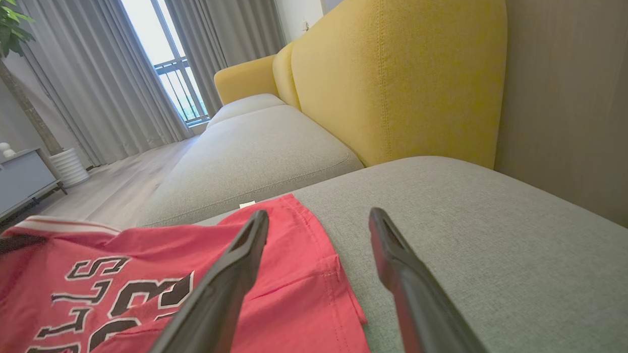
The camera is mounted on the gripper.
> distance from camera to the hem near 348,322? No need to be exact.
164 mm.
> I want to know how far the spot at pixel 190,319 is from the camera. No need to be exact.
62 mm.
> which is deeper the yellow backrest near 396,81 or the spot at pixel 240,14
The spot at pixel 240,14.
> distance from camera to the spot at pixel 254,162? No need to be exact.
617 mm.
> So how far away from us is the spot at pixel 558,123 in this picture? No need to be exact.
464 mm.
> the depth at the spot at pixel 455,80? No need to be exact.
499 mm.
> Estimate the distance that separates the hem near 348,322 and the yellow backrest near 396,81. No need to be exact.
451 mm.
> Where along the depth axis is the spot at pixel 76,180, counting from the camera? No need to be exact.
2595 mm.
